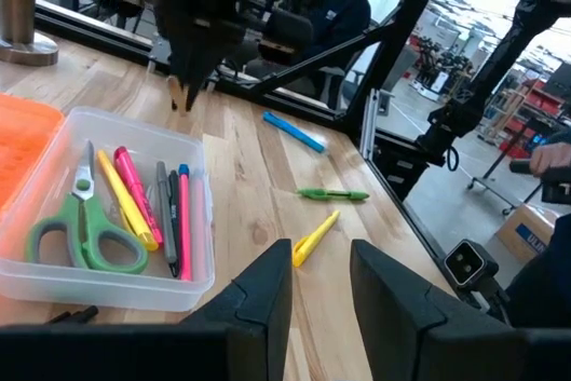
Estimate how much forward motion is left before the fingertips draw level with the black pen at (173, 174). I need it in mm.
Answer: 260
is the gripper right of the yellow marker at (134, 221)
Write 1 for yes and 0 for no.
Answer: 1
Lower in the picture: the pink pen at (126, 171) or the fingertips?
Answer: the fingertips
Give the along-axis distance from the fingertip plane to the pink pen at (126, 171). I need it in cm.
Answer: 22.7
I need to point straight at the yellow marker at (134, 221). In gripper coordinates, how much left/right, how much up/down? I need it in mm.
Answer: 142 to the left and 61 down
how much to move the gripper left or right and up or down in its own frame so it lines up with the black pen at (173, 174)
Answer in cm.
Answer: 13.9 to the left and 4.8 down
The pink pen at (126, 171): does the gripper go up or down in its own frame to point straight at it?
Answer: down
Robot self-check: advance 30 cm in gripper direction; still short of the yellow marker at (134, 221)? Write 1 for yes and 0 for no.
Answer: 0
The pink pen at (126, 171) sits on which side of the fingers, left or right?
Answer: left
